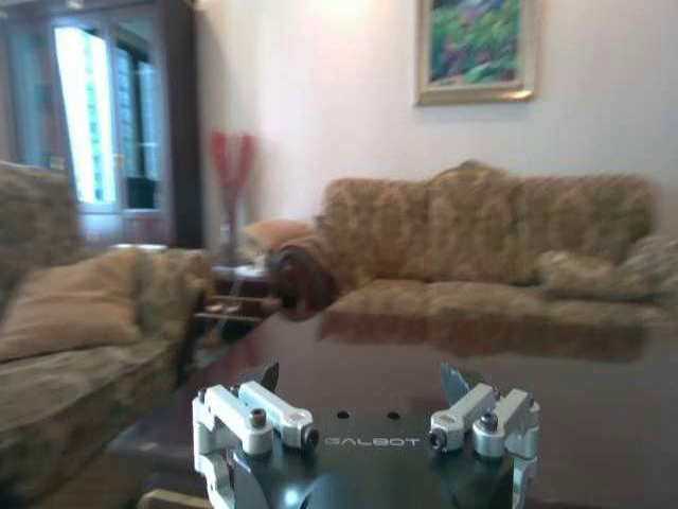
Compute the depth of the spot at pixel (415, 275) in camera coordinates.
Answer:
About 2.30 m.
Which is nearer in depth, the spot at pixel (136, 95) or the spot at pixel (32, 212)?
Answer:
The spot at pixel (32, 212).
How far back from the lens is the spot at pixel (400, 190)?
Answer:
About 2.39 m.
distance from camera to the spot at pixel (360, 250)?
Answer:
About 2.37 m.
